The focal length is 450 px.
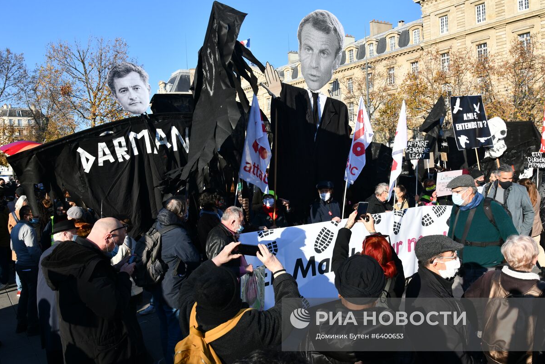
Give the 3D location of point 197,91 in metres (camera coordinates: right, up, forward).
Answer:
(-1.07, 1.30, 6.54)

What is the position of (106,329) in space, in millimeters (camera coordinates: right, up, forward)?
(-1117, -989, 3072)

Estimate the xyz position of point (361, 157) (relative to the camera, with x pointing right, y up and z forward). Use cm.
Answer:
(148, 41, 751)

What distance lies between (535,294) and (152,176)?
227 inches

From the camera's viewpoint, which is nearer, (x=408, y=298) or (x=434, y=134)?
(x=408, y=298)

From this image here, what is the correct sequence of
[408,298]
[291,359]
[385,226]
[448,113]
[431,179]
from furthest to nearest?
1. [448,113]
2. [431,179]
3. [385,226]
4. [408,298]
5. [291,359]

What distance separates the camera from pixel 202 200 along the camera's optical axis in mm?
5340

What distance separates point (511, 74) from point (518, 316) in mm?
35088

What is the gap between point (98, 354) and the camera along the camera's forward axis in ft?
10.0

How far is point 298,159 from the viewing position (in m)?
7.89

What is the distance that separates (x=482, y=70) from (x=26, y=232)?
33.3 metres

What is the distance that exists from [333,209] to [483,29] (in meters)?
43.9

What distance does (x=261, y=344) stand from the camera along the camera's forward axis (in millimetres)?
2414

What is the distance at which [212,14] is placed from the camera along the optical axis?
6.37 m

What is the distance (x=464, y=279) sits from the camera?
501 cm

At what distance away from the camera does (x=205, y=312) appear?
2402 mm

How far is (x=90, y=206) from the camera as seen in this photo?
710 cm

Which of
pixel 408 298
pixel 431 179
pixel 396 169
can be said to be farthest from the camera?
pixel 431 179

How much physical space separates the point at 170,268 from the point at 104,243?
144cm

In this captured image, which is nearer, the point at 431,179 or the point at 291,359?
the point at 291,359

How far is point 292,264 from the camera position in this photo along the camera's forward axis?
513 centimetres

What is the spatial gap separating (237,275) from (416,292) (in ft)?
4.54

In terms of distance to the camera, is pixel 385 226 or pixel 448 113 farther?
pixel 448 113
